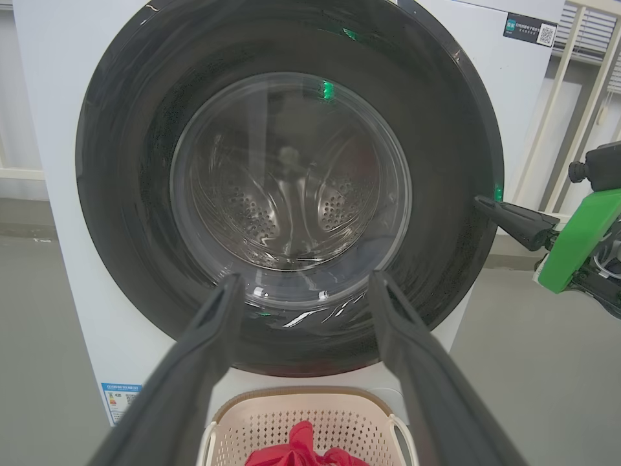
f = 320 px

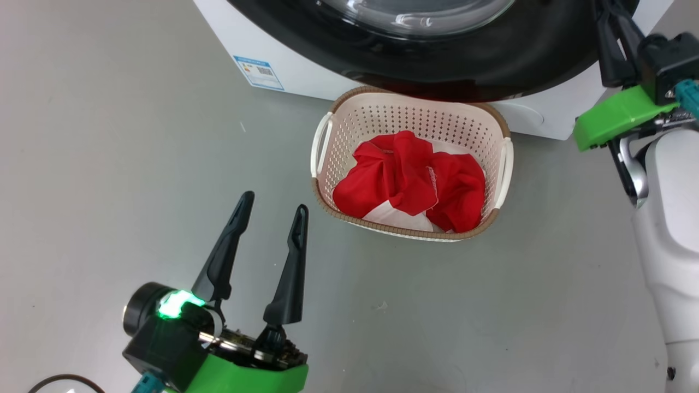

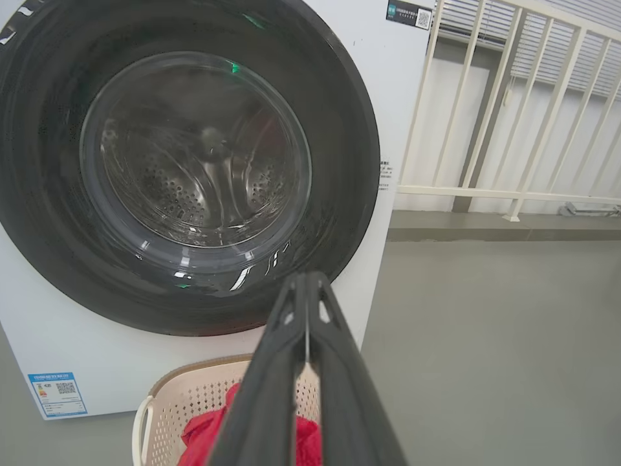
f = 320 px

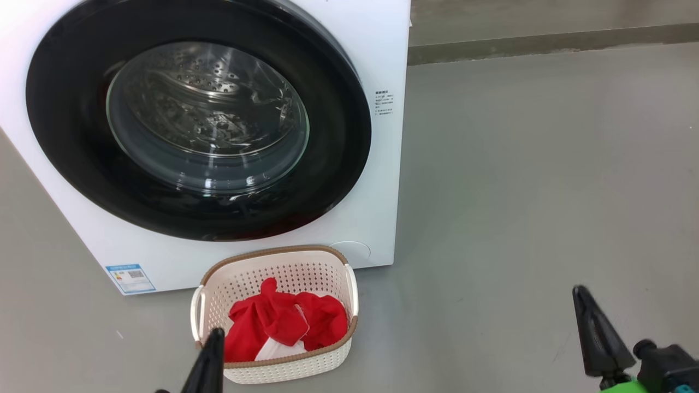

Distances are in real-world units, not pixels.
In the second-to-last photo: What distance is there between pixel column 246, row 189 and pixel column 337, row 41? 23.9 centimeters
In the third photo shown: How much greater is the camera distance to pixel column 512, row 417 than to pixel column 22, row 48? 33.3 centimeters
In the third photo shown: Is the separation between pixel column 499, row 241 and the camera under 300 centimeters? Yes
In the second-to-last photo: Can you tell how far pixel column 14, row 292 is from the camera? 42.4 centimeters
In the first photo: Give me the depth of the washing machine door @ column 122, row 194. 35.8 centimeters
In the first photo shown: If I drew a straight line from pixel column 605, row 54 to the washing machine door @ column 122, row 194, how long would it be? 178.2 centimeters
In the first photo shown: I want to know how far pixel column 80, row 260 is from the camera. 41.0 centimeters
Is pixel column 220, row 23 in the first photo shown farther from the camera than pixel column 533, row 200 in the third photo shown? No
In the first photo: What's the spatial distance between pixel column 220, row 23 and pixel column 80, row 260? 33.8 centimeters
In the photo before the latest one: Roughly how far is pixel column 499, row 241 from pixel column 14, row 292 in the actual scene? 167.8 centimeters
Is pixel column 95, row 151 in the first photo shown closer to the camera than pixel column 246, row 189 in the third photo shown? Yes
